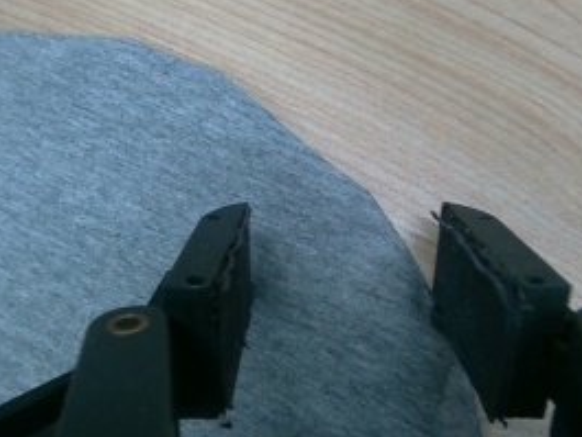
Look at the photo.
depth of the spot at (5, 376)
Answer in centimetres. 10.9 cm
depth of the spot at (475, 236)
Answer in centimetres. 7.9 cm
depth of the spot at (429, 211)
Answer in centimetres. 11.2 cm
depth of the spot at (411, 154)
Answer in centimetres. 11.6 cm
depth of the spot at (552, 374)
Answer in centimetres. 6.7 cm
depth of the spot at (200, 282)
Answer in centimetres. 6.9 cm
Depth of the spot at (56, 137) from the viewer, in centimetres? 11.9 cm
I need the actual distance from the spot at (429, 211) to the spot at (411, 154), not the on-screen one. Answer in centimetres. 1.5 cm
